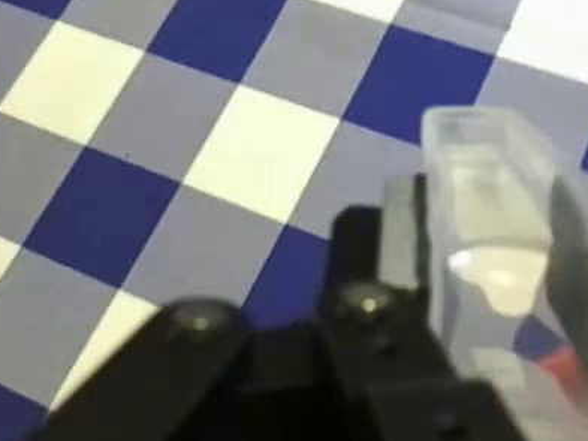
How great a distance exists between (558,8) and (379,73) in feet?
0.230

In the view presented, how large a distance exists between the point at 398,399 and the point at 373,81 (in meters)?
0.297

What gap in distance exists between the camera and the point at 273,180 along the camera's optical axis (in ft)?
1.260

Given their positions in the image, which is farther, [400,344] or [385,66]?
[385,66]

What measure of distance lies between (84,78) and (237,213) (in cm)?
8.7

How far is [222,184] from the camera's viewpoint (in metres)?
0.386

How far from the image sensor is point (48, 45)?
16.75 inches

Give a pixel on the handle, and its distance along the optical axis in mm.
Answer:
[498, 248], 163 mm

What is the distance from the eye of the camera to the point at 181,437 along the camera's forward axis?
10.6 centimetres

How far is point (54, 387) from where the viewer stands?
1.195ft

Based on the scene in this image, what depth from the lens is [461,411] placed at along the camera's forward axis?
0.339ft

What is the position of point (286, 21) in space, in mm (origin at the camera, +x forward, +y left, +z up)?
(412, 3, 76)

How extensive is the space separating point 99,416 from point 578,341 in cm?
7.7

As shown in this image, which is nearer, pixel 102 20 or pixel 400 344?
pixel 400 344

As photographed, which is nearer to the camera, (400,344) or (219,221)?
(400,344)

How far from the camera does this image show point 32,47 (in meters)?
0.426

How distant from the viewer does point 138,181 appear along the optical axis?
393 mm

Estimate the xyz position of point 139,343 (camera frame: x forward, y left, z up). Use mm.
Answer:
(120, 17, -13)
